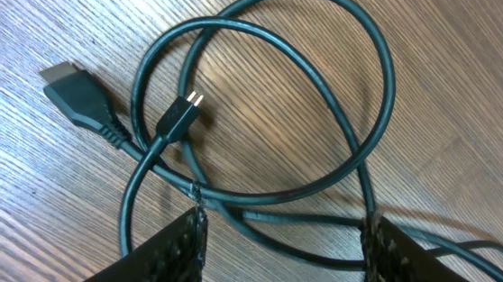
> In the camera's image, would moving the small two-pin plug at [180, 115] straight to the left head it toward the flat black plug at [77, 97]?
yes
> For the quickest grab of the flat black plug at [77, 97], should the gripper parked at the left or right edge of the picture be used?
left
